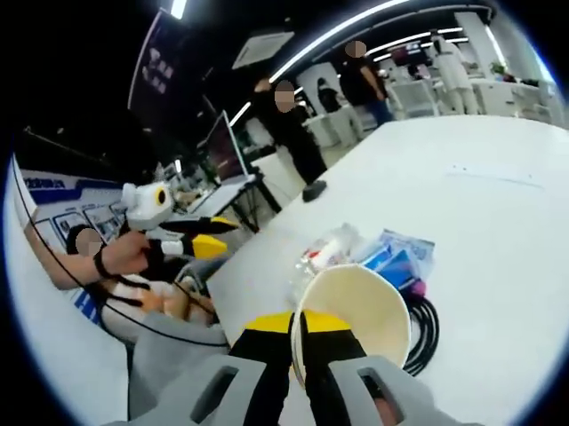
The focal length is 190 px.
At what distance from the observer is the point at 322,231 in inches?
16.76

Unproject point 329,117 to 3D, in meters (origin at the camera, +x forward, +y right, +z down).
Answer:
(2.974, 0.640, -1.891)

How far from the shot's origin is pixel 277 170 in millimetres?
1954

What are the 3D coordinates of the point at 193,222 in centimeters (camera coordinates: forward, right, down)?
(29.1, -17.2, -0.1)

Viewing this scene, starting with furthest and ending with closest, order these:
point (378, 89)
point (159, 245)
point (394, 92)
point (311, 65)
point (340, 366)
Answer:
point (311, 65)
point (394, 92)
point (378, 89)
point (159, 245)
point (340, 366)

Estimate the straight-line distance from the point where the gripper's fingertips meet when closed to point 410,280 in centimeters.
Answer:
14.8

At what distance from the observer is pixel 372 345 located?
10.4cm

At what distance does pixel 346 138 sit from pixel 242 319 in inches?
137.09

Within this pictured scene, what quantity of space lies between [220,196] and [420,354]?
72.8 centimetres

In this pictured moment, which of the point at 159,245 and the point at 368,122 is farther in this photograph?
the point at 368,122

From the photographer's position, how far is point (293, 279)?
34.9 cm

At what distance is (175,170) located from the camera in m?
3.464

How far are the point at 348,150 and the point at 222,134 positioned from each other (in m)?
3.161

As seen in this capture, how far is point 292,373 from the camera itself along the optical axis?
0.636ft

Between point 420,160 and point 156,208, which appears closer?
point 156,208

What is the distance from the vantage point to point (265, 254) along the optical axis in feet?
1.547

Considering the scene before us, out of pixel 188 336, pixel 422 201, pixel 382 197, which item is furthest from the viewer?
pixel 382 197

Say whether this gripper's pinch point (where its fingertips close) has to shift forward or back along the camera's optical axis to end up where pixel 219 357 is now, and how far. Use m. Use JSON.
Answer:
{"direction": "back", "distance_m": 0.075}

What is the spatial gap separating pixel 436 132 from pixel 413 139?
4.34 inches

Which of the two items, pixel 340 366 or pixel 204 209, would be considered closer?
pixel 340 366

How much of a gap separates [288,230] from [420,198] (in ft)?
1.115

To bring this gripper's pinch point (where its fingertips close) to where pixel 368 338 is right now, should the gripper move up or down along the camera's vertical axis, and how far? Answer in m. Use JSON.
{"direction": "down", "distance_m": 0.028}

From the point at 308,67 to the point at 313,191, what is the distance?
170.78 inches

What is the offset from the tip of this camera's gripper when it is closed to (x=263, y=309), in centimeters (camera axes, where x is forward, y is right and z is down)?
(19.5, -6.7, 10.6)

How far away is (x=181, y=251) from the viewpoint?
228 mm

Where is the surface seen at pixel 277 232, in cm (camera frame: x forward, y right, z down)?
(53.2, -4.5, 2.7)

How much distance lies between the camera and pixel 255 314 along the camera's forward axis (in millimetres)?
320
